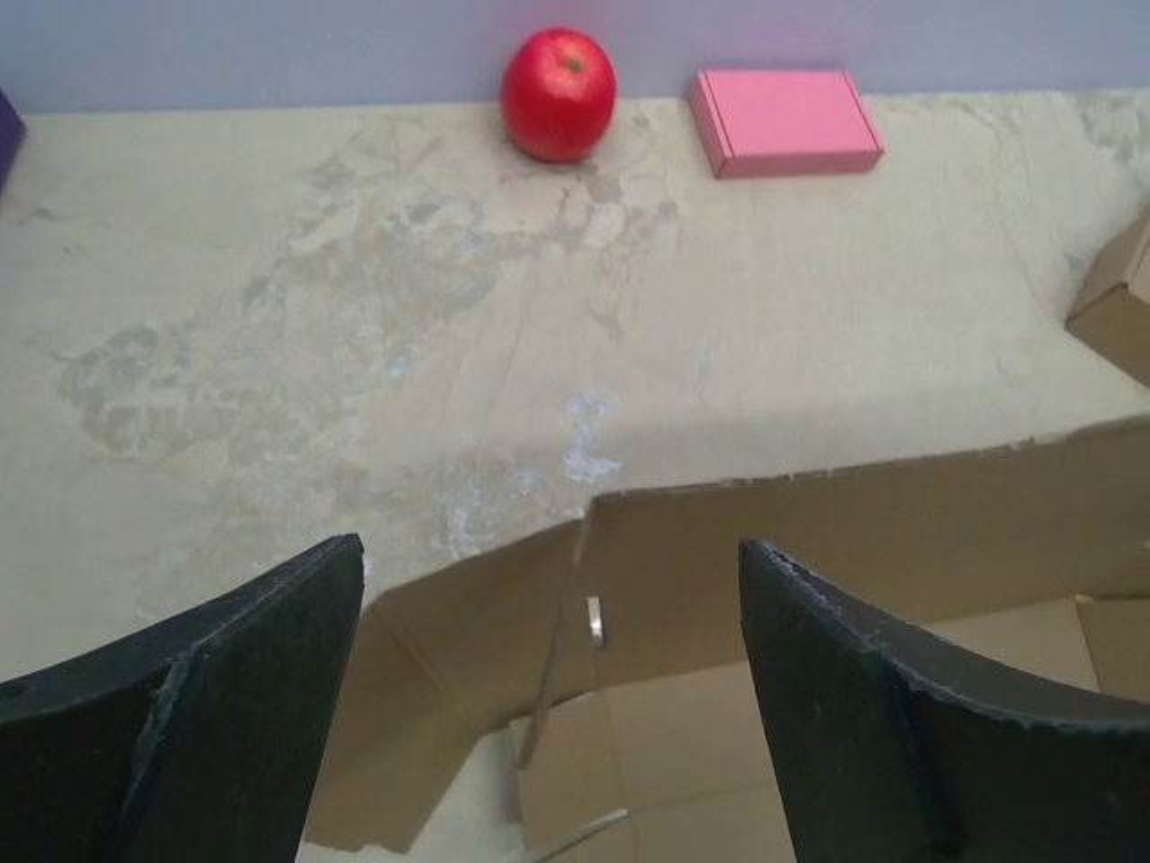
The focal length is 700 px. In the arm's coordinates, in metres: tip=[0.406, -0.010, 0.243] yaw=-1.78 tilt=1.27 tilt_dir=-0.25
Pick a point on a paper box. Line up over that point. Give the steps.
Paper box: pixel (996, 540)
Going straight down, the gripper lands at: (514, 633)
Gap right in the picture: about 0.189 m
Gap up in the picture: about 0.038 m
Picture right, in the arm's axes = (cos(yaw), sin(yaw)) = (cos(-1.78), sin(-1.78)) = (-0.208, -0.978)
Picture up, in the arm's axes = (-sin(yaw), cos(yaw)) = (0.978, -0.208)
Move = gap right * picture right + gap up * picture up = 0.189 * (-0.208, -0.978) + 0.038 * (0.978, -0.208) = (-0.002, -0.193) m
Target = tip + move = (0.406, -0.010) + (-0.002, -0.193) = (0.404, -0.203) m
Distance to move = sqrt((-0.002)^2 + (-0.193)^2) = 0.193 m
Lined up to begin with (within 0.02 m)? 0.193 >= 0.02, so no
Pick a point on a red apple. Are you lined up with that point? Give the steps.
Red apple: pixel (557, 94)
Going straight down, the gripper lands at: (514, 633)
Gap right in the picture: about 0.015 m
Gap up in the picture: about 0.333 m
Picture right, in the arm's axes = (cos(yaw), sin(yaw)) = (cos(-1.78), sin(-1.78)) = (-0.208, -0.978)
Picture up, in the arm's axes = (-sin(yaw), cos(yaw)) = (0.978, -0.208)
Move = gap right * picture right + gap up * picture up = 0.015 * (-0.208, -0.978) + 0.333 * (0.978, -0.208) = (0.323, -0.084) m
Target = tip + move = (0.406, -0.010) + (0.323, -0.084) = (0.729, -0.094) m
Distance to move = sqrt(0.323^2 + (-0.084)^2) = 0.334 m
Lined up (within 0.02 m)? 0.334 >= 0.02, so no
